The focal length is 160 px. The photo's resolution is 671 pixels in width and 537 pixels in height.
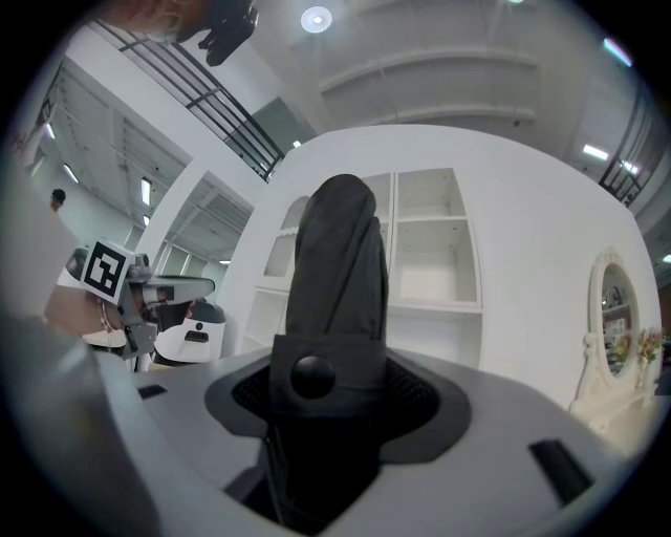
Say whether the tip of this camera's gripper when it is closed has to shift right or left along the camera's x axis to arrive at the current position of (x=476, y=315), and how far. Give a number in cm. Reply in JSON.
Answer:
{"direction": "right", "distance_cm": 41.1}

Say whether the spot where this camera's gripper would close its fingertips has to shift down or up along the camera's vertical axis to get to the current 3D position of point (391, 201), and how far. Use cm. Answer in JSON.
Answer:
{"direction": "up", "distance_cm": 33.9}

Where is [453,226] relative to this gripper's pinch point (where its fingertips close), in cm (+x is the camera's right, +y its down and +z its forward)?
(43.6, -21.4, 39.2)

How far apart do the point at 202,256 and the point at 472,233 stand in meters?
7.03

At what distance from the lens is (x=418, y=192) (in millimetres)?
731

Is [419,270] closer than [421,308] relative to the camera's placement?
No

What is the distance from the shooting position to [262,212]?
1.71 m

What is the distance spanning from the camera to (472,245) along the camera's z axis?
412mm

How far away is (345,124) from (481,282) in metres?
5.49

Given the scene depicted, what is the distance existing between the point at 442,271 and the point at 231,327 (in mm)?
1593

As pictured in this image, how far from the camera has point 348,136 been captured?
1602mm

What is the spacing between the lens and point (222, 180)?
1.50 m

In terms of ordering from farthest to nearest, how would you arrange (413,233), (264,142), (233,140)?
(264,142) → (233,140) → (413,233)

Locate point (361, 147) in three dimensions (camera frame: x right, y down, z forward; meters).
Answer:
(0.236, -1.229, 1.350)

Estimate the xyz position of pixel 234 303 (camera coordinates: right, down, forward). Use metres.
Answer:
(-0.950, 0.314, 1.285)

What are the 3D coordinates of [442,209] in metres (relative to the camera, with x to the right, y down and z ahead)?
(0.582, -0.333, 0.749)

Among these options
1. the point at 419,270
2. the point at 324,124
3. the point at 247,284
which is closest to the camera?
the point at 419,270

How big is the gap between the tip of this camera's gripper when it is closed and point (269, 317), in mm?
893

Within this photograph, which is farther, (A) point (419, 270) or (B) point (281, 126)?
(B) point (281, 126)

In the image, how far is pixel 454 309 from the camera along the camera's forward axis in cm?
37.9

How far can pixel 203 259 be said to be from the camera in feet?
16.42

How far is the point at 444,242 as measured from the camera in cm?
60.6

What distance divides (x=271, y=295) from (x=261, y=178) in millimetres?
1960

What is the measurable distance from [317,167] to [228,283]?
1.59 m

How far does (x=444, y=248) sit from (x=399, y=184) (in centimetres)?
38.3

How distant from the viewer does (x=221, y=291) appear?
1.50m
